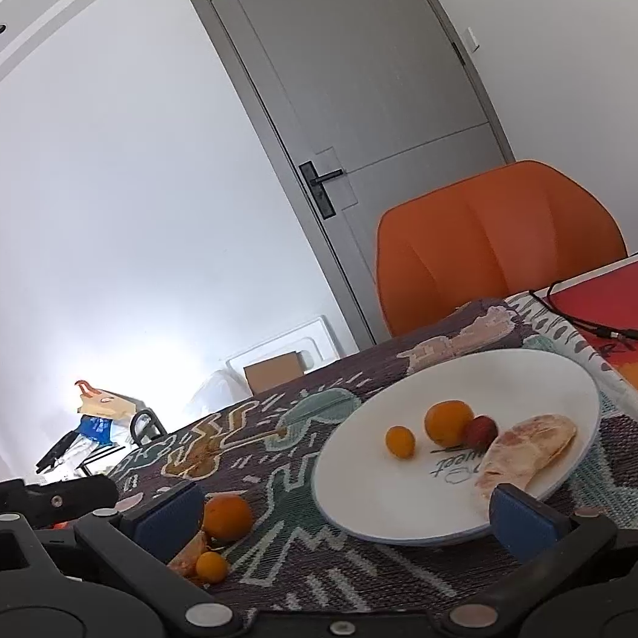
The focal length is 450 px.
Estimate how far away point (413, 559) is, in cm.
25.3
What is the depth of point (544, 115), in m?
1.132
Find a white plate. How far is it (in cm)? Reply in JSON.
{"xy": [378, 497], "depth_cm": 31.4}
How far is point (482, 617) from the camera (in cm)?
5.6
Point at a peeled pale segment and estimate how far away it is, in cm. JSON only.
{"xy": [530, 445], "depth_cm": 26.5}
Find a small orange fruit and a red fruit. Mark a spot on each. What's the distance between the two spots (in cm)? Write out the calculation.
Small orange fruit: pixel (445, 421), depth: about 32.2 cm
Red fruit: pixel (482, 429), depth: about 30.2 cm
Difference across the image: about 2.3 cm
Depth difference = 32.2 - 30.2 = 2.0 cm
Total distance = sqrt(difference across the image^2 + depth difference^2) = sqrt(2.3^2 + 2.0^2) = 3.0 cm
